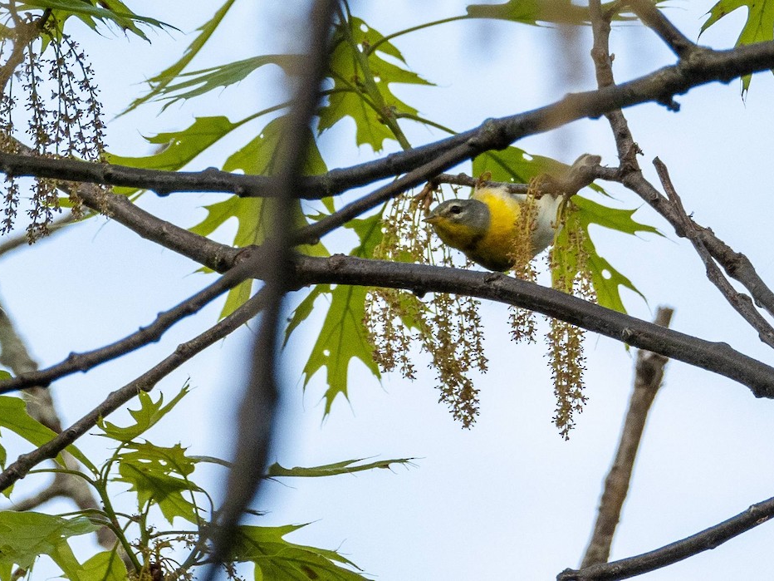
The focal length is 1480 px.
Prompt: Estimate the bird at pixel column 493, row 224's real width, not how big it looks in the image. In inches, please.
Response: 1.6 inches

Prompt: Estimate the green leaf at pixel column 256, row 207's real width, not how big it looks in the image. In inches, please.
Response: 2.6 inches

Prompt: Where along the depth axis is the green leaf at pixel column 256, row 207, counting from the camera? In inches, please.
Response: 30.1 inches

